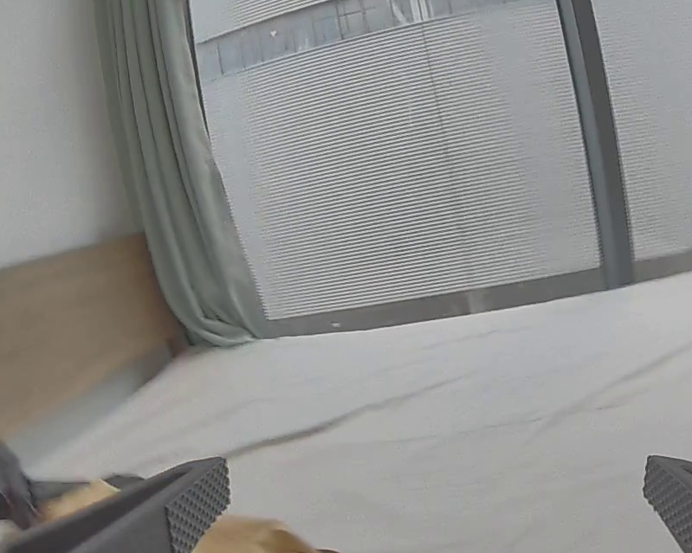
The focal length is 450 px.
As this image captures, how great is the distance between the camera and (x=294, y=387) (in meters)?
1.192

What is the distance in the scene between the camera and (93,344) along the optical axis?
52.85 inches

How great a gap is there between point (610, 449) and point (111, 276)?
1487mm

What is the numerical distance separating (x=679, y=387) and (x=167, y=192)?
160.4 cm

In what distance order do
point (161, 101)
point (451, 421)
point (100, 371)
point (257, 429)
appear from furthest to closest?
point (161, 101) > point (100, 371) > point (257, 429) > point (451, 421)

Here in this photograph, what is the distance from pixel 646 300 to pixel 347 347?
89.6cm

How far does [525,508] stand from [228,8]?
71.20 inches

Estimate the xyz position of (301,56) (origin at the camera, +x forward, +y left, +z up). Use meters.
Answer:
(1.512, 0.179, 0.779)

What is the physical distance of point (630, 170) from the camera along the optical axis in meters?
1.196

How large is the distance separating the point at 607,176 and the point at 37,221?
1.761m

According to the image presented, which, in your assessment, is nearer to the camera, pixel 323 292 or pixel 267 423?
pixel 267 423

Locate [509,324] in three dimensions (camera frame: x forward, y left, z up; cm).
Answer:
(121.6, -45.9, -14.3)

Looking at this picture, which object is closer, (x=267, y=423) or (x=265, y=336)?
(x=267, y=423)

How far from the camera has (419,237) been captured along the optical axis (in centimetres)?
155.0

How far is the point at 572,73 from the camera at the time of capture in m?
1.276

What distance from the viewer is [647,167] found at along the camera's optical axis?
117.6cm

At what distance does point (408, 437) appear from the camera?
0.826 metres

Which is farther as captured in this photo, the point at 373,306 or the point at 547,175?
the point at 373,306

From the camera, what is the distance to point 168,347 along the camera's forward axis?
167.9 cm

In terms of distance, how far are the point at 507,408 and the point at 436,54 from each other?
3.833 ft

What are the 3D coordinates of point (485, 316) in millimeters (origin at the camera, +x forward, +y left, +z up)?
(1344, -427, -128)

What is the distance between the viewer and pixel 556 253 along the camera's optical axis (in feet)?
4.716

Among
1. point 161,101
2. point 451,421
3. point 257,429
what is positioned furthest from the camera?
point 161,101
